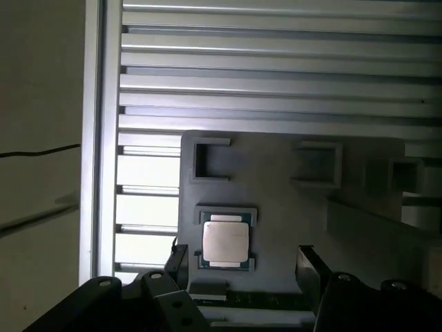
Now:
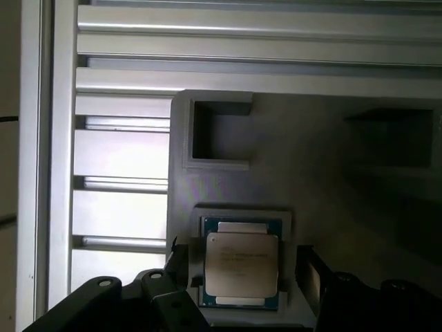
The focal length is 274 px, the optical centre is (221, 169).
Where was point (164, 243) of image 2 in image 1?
[176, 230]
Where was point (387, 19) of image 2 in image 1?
[319, 84]
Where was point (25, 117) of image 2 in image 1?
[85, 147]
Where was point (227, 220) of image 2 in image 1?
[216, 213]
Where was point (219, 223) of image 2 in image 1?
[212, 216]
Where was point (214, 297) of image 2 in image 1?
[208, 261]
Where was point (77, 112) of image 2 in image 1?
[119, 143]
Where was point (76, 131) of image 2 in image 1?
[118, 156]
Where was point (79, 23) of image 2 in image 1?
[120, 86]
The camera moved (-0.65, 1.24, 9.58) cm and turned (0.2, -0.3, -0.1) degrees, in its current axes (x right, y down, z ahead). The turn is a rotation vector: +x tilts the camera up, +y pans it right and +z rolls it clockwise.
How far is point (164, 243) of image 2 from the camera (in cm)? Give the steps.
Same point in image 1: (176, 230)
Lens distortion: small
Without the rotation = (176, 230) rotated by (-0.2, 0.3, 0.1) degrees = (177, 231)
Shift in x = 177 - 164 = 13 px
Pixels from centre = 177 - 221 = -44 px
Depth = (focal length · move right - pixels from centre · move ahead) / shift = (274 · (-0.65) - (-44) · 9.58) / 13 = (-178.1 - (-421.52)) / 13 = 243.42 / 13 = 18.7 cm
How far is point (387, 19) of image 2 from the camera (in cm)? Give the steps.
Same point in image 1: (319, 84)
Lens distortion: small
Without the rotation = (319, 84) rotated by (-0.2, 0.3, 0.1) degrees = (321, 85)
Shift in x = 321 - 387 = -66 px
Pixels from centre = 321 - 221 = 100 px
Depth = (focal length · move right - pixels from centre · move ahead) / shift = (274 · (-0.65) - 100 · 9.58) / (-66) = (-178.1 - 958) / (-66) = -1136.1 / (-66) = 17.2 cm
